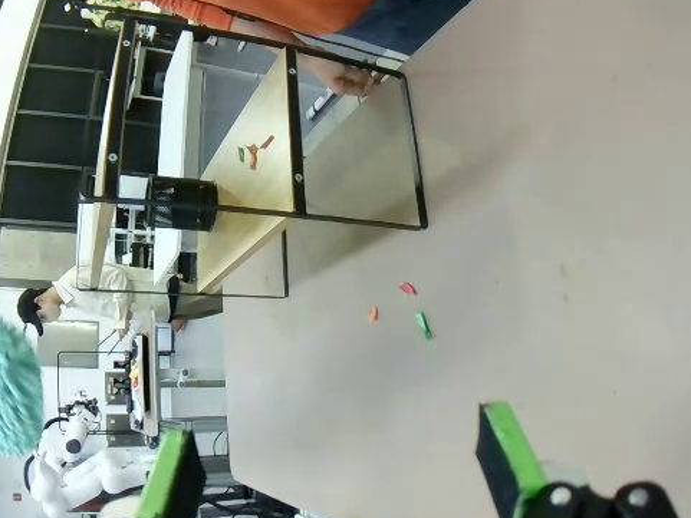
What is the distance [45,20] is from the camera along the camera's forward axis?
5.498m

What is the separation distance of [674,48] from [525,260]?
0.225m

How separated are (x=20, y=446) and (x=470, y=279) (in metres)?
0.530

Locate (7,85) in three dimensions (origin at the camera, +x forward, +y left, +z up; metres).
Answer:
(5.026, 4.045, 2.132)

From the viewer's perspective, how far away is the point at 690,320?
0.298m

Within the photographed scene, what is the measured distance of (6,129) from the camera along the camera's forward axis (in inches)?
197.41

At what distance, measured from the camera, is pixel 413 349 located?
22.73 inches

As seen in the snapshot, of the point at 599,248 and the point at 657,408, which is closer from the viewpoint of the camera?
the point at 657,408

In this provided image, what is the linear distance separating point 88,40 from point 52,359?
411.8 centimetres

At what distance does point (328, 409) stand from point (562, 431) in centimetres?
42.7

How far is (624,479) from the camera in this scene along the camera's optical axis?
327mm

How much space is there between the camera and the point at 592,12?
1.216 ft

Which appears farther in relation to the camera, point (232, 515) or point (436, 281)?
point (232, 515)

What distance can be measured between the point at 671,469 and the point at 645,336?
0.329 feet

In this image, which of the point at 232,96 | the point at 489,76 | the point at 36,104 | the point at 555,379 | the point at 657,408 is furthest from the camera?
the point at 36,104

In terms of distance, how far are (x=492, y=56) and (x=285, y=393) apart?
661 millimetres

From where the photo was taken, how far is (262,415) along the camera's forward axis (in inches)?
39.04

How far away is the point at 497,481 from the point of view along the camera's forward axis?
0.112 meters

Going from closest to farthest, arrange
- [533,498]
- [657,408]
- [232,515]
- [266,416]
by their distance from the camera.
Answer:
[533,498]
[657,408]
[266,416]
[232,515]

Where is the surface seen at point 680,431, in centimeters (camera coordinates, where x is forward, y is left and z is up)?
(29.3, -23.5, -11.8)

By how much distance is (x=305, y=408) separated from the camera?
822 mm

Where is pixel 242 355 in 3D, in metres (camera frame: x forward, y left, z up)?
(1.115, 0.229, -0.214)
